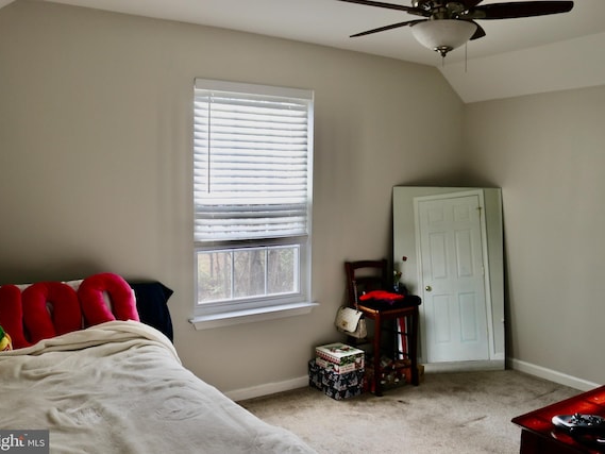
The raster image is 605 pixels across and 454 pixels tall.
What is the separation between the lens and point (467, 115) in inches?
195

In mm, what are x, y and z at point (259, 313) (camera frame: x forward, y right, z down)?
(3870, -300, 609)

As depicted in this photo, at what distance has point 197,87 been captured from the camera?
3584 millimetres

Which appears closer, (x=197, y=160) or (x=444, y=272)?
(x=197, y=160)

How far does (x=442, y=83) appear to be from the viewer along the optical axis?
4807 millimetres

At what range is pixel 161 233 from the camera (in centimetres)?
353

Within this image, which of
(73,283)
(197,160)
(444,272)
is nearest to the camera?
(73,283)

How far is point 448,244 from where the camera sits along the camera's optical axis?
451cm

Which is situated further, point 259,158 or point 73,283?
point 259,158

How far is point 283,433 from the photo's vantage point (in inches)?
69.6

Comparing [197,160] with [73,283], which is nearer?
[73,283]

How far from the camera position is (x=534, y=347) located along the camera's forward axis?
440cm

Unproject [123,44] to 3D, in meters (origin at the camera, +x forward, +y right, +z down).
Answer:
(3.32, -1.08, -1.10)

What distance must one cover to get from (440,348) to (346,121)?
6.51ft

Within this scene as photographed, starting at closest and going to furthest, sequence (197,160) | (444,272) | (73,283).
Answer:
1. (73,283)
2. (197,160)
3. (444,272)

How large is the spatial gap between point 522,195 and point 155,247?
2.93 meters

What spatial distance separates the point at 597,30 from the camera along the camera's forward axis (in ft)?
11.1

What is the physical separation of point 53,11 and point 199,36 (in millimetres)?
863

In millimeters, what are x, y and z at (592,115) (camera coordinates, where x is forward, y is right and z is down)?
(3947, 2127, -818)

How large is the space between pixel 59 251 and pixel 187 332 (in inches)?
38.3

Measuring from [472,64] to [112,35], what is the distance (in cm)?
277

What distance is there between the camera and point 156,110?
11.4 feet

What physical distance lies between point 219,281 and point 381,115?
1878 millimetres
